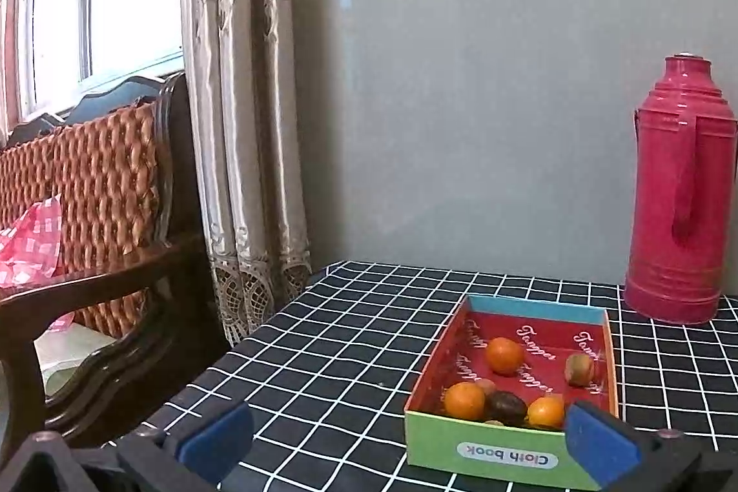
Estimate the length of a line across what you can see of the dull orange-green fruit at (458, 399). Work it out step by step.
Actual span ≈ 3.6 cm
Edge pixels: (444, 397), (484, 403)
Span in pixels = √((484 − 444)² + (403 − 397)²) = 40 px
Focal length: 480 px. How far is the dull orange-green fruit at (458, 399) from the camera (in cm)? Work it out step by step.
Depth = focal length × actual span ÷ span in pixels = 480 × 3.6 ÷ 40 = 43.2 cm
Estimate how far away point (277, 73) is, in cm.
71.8
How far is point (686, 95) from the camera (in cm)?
49.9
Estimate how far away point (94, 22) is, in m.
1.047
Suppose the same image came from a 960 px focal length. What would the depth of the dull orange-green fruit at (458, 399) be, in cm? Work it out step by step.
Depth = focal length × actual span ÷ span in pixels = 960 × 3.6 ÷ 40 = 86.4 cm
